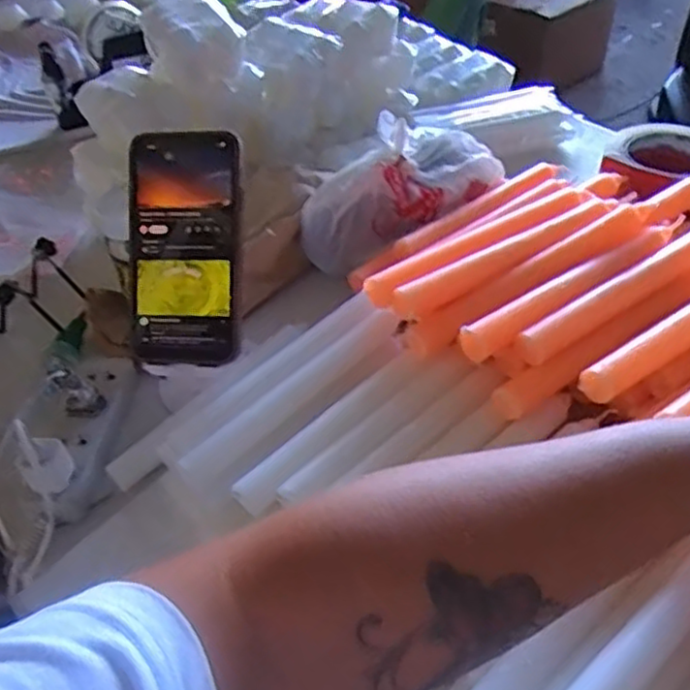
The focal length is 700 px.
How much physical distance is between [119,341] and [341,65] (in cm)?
39.6

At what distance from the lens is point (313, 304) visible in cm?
62.7

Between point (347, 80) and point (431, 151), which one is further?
point (347, 80)

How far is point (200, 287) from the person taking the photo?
491mm

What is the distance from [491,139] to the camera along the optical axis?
80.0cm

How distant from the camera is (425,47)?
974mm

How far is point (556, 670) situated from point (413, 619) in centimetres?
14.8

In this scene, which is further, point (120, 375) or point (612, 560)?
point (120, 375)

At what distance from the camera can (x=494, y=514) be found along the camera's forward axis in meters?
0.259

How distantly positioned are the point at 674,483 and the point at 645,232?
0.302 metres

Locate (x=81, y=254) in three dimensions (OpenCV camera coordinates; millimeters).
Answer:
(-283, -97, 741)

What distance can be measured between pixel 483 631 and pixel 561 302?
27.8 centimetres

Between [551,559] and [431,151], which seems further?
[431,151]

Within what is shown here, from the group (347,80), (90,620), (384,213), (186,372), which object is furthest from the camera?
(347,80)

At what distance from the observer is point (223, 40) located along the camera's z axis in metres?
0.661

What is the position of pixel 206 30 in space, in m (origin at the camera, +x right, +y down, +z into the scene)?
(-0.129, -0.292, 0.654)

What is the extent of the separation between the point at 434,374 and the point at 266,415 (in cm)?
11.8

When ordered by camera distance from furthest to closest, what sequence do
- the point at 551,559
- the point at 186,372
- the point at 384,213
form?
the point at 384,213 → the point at 186,372 → the point at 551,559

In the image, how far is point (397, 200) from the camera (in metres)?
0.634

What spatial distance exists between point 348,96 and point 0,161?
17.97 inches

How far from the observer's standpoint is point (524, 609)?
0.261 meters

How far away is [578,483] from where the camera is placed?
27.0cm

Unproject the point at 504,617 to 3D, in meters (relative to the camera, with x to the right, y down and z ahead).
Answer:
(0.059, 0.102, 0.258)
